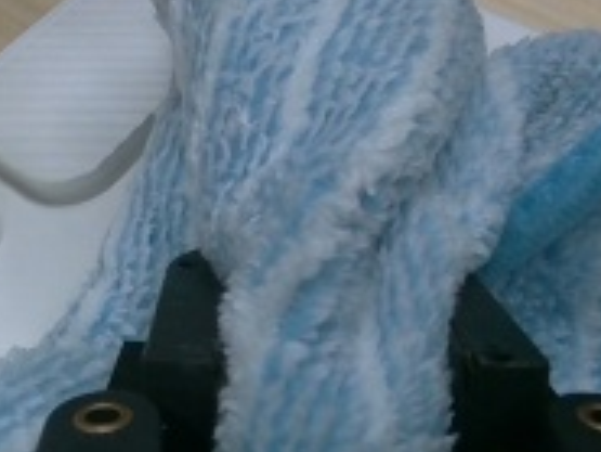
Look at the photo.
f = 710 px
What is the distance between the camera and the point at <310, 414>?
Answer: 6.8 cm.
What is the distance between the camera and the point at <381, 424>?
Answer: 6.9 cm.
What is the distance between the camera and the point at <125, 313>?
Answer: 9.3 cm.
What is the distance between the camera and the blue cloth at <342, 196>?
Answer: 7.3 cm.
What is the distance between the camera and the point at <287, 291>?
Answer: 7.2 cm.
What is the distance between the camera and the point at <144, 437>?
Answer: 6.3 cm.
